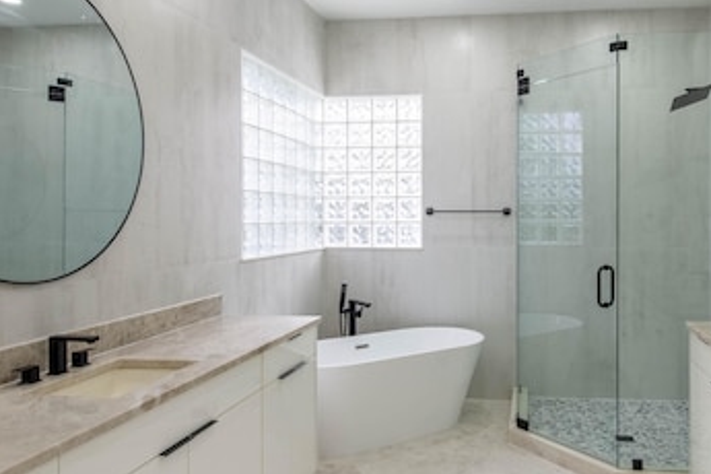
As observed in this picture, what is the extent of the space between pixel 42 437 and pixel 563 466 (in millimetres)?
2476

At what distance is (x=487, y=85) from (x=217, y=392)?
300cm

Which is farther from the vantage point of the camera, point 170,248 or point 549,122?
point 549,122

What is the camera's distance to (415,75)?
13.7 feet

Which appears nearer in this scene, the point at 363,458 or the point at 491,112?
the point at 363,458

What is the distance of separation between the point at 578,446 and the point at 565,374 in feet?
1.93

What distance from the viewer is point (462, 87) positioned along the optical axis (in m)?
4.08

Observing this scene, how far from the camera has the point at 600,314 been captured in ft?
10.7

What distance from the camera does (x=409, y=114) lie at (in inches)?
169

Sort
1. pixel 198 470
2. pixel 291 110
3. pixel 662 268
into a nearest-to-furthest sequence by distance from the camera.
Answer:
pixel 198 470 < pixel 662 268 < pixel 291 110

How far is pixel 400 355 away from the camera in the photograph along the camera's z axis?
3569 millimetres

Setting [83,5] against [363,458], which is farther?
[363,458]

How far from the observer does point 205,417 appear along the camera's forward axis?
1.91 meters

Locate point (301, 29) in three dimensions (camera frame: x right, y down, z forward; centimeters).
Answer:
(-33, -142, 393)

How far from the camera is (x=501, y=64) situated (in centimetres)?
400

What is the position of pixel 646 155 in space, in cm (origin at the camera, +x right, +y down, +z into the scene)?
(182, -51, 322)

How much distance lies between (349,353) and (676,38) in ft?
9.59

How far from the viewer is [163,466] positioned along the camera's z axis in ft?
5.60

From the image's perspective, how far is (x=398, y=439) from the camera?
3.39 meters

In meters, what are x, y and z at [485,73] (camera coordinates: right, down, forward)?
(0.99, -1.22, 4.04)

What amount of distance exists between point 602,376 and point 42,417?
288 centimetres

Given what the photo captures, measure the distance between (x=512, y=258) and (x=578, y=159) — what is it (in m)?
0.97

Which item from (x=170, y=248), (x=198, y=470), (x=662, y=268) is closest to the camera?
(x=198, y=470)
